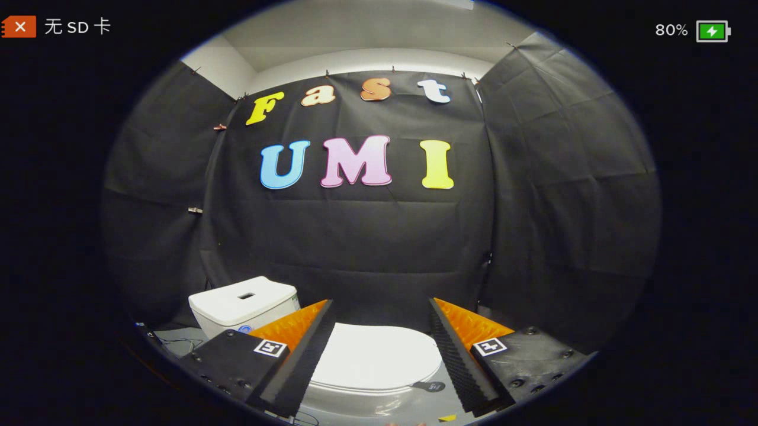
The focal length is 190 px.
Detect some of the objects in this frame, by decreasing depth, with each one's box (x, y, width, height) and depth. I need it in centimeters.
1. yellow letter F: [246, 92, 38, 33]; 99.8 cm
2. pink letter M: [321, 135, 70, 53]; 95.0 cm
3. blue letter U: [261, 140, 49, 49]; 93.6 cm
4. yellow letter I: [420, 140, 34, 49]; 93.5 cm
5. black curtain: [202, 71, 291, 260]; 90.8 cm

